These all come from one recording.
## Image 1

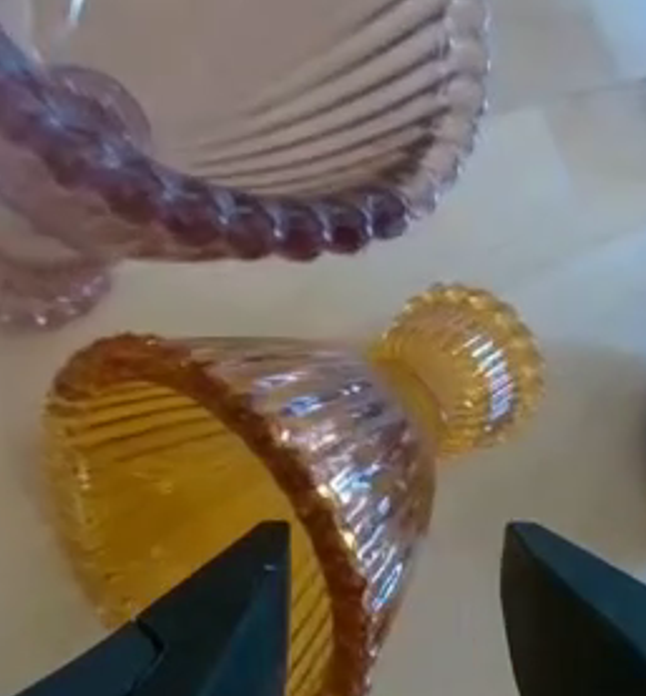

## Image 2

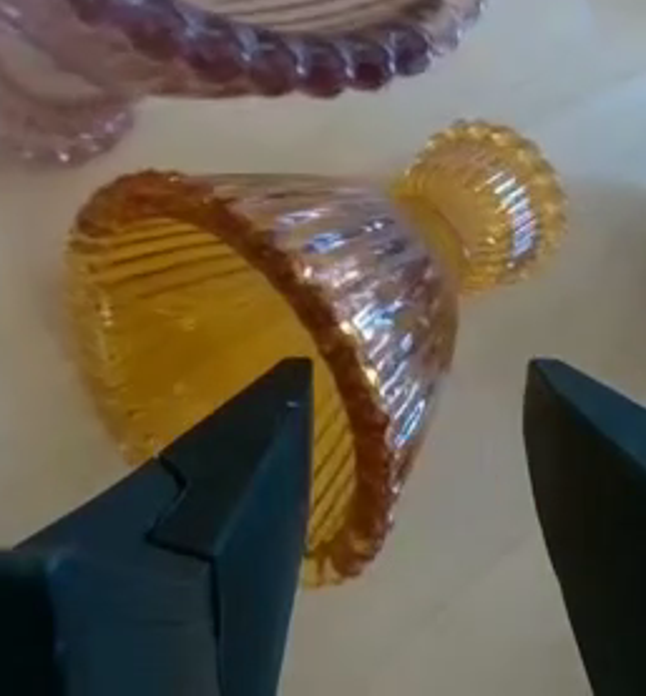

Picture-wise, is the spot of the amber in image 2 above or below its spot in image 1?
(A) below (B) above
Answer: B
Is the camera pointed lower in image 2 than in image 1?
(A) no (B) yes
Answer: B
